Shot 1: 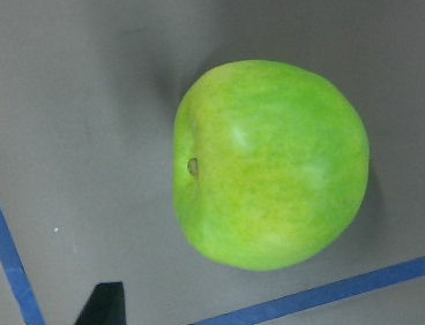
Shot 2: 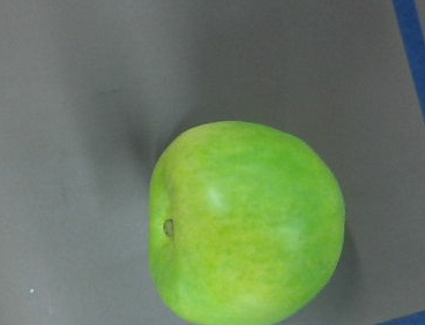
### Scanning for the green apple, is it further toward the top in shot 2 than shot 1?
no

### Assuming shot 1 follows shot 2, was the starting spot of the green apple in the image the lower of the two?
yes

